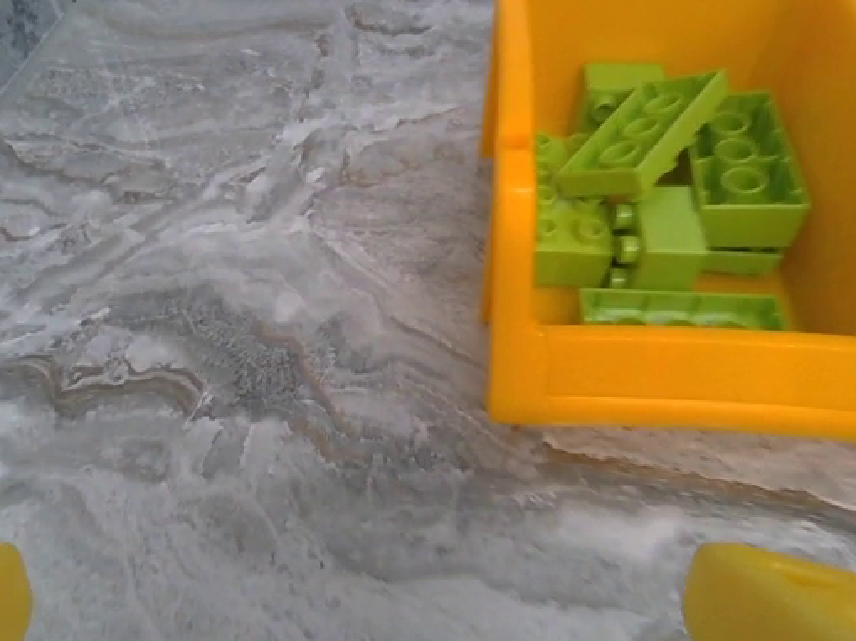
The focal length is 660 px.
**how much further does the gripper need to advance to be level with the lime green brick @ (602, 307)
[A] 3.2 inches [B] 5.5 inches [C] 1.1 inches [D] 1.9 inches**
[B]

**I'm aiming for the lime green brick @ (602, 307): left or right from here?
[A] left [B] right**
[B]

